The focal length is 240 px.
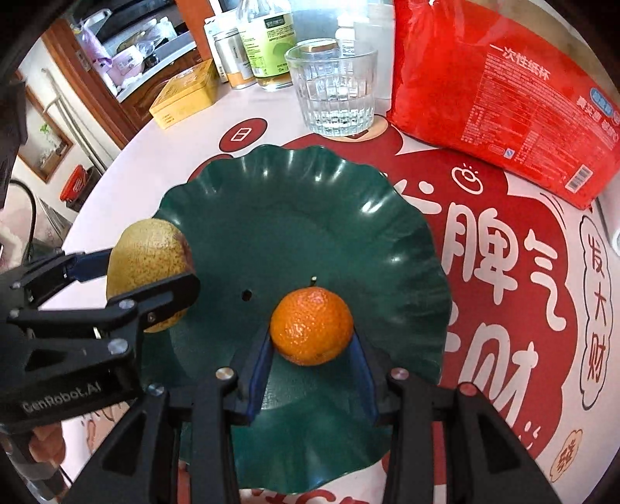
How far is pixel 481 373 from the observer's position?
11.3cm

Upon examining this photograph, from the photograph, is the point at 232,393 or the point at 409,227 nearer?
the point at 232,393

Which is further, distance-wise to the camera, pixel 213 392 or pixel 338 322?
pixel 338 322

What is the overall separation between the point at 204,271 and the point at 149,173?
20.4 cm

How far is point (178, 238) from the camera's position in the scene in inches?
4.65

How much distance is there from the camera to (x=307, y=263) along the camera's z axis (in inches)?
5.93

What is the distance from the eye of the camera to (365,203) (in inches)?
5.77

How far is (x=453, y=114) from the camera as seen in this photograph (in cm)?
14.0

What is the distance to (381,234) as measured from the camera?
141 millimetres

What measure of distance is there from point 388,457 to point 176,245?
0.18 metres

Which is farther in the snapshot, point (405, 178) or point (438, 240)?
point (405, 178)

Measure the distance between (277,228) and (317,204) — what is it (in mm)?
32

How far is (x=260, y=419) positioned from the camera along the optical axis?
11.9 centimetres

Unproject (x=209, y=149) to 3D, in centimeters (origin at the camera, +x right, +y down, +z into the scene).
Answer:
(-11.8, -13.6, 23.2)

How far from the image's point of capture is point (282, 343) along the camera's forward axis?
10.1 cm

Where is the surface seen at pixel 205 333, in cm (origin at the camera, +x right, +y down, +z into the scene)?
(-7.1, 4.5, 14.4)

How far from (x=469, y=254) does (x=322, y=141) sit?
0.17m

